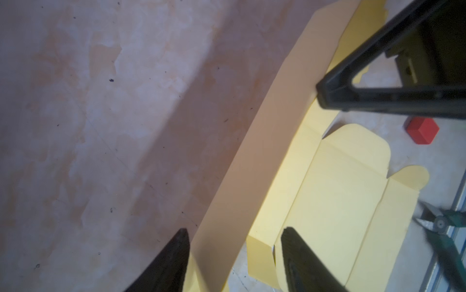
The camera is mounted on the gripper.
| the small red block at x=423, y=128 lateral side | right |
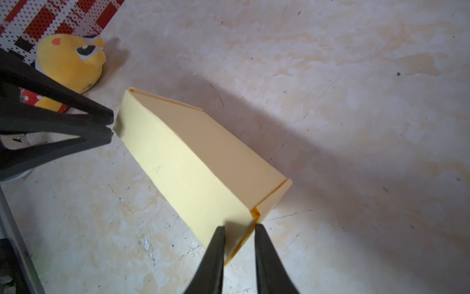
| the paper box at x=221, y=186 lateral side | left |
